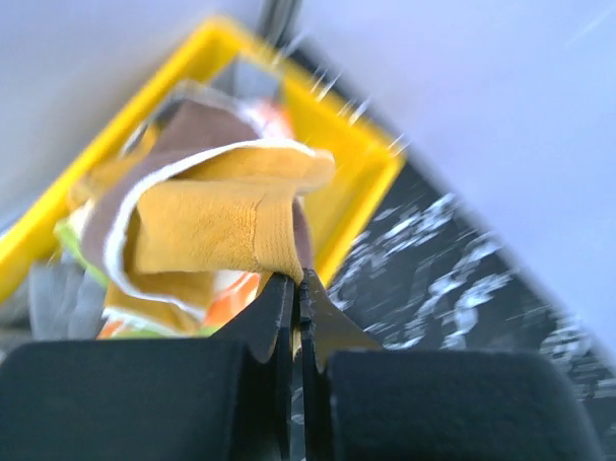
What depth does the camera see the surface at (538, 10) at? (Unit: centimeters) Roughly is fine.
Around 29 cm.
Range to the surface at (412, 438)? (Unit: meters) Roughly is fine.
Around 0.03 m.
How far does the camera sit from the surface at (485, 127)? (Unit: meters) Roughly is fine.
Around 0.40 m.
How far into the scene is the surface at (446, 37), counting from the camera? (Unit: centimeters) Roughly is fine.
Around 36 cm.
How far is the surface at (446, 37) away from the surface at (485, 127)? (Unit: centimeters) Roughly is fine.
Around 10 cm.
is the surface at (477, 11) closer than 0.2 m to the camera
No.
